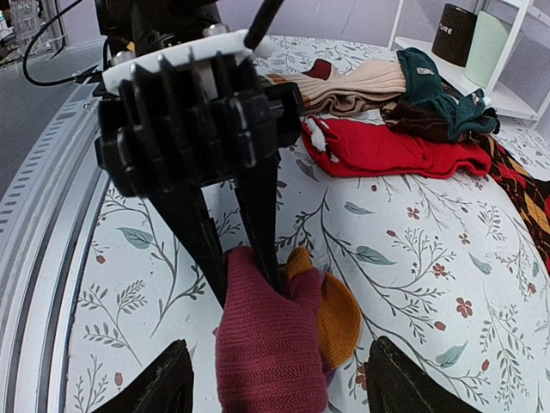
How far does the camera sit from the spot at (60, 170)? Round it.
24 centimeters

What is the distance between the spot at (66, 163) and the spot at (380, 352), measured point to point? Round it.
31 centimeters

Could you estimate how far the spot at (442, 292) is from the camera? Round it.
19 centimeters

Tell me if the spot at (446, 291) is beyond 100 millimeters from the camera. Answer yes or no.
Yes

